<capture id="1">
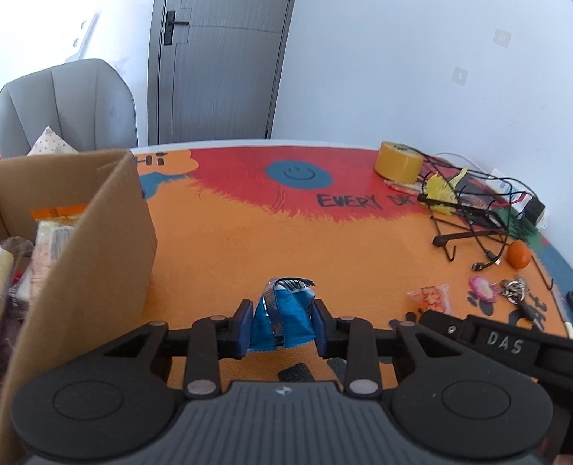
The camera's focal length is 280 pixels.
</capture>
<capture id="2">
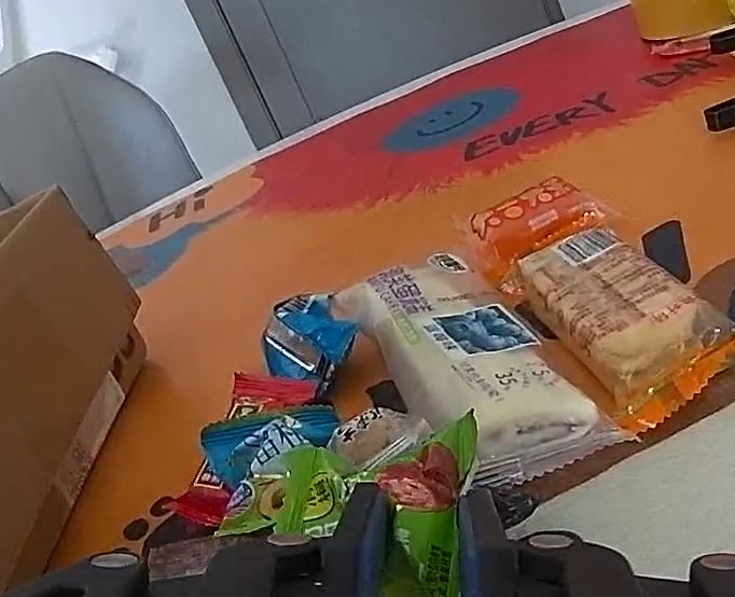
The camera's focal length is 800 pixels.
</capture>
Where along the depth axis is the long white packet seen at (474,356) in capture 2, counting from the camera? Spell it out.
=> twenty-four centimetres
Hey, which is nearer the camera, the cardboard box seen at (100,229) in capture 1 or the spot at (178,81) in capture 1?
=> the cardboard box seen at (100,229) in capture 1
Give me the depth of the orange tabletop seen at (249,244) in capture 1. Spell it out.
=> twenty-five centimetres
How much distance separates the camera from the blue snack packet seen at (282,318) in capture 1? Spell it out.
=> fourteen centimetres
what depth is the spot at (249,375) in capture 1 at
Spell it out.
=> fifteen centimetres
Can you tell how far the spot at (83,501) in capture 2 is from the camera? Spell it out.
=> thirty-one centimetres
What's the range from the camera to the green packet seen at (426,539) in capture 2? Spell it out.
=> thirteen centimetres
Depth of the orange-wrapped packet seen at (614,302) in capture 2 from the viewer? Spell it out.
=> twenty-four centimetres
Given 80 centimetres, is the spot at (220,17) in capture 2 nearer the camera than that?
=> no
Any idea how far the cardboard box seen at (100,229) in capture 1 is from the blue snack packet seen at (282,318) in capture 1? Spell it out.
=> ten centimetres
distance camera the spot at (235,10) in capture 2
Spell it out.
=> one hundred eighty-eight centimetres
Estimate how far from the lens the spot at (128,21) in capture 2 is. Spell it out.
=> one hundred eighty-five centimetres
